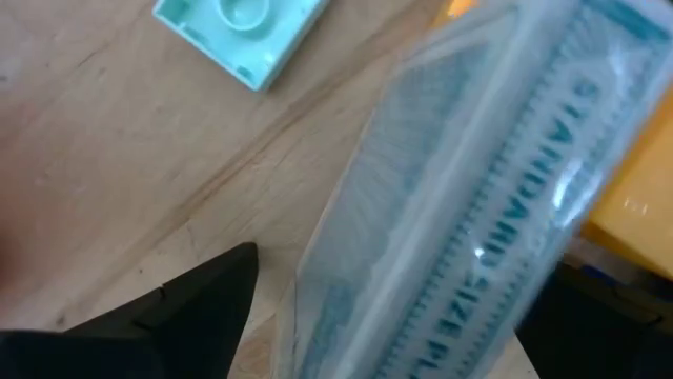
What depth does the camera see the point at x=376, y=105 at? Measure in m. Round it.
The camera is 0.10 meters from the point at x=376, y=105.
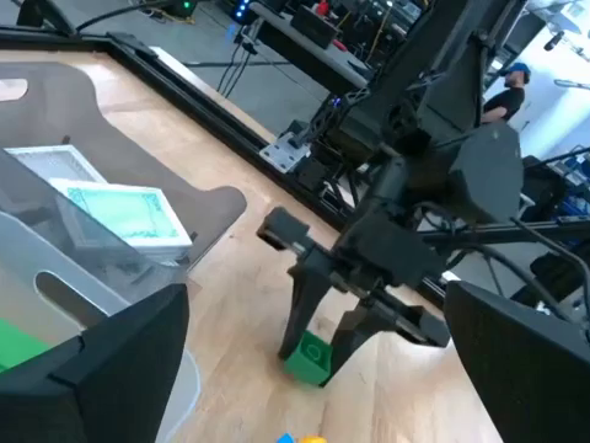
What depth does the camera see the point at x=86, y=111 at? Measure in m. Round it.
The camera is 0.34 meters from the point at x=86, y=111.
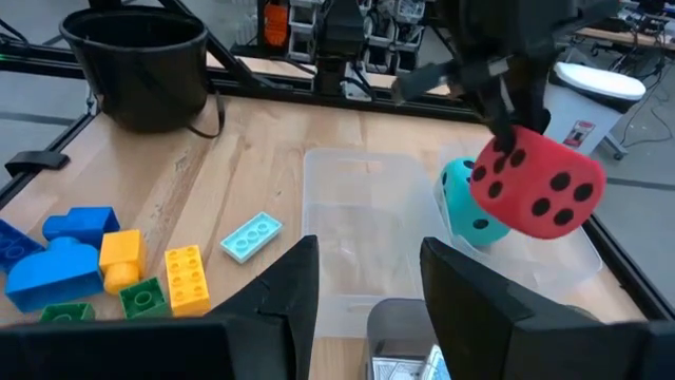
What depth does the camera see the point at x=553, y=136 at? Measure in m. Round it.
The camera is 1.98 meters from the point at x=553, y=136.
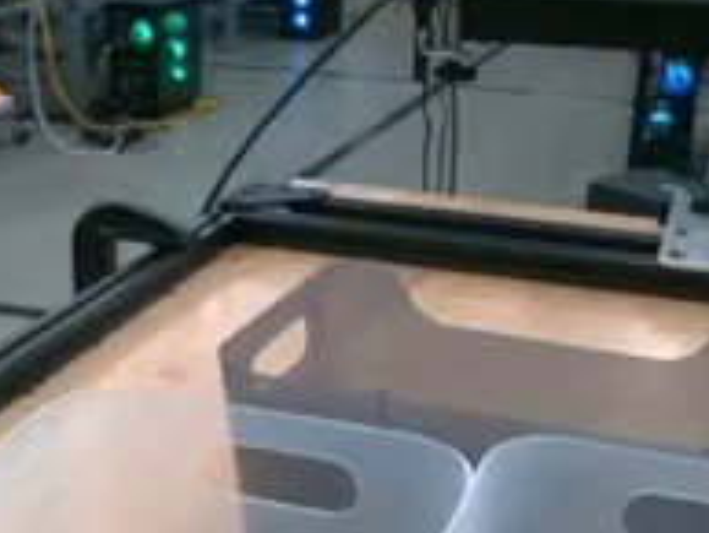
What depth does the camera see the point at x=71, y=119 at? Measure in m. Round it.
The camera is 4.92 meters from the point at x=71, y=119.
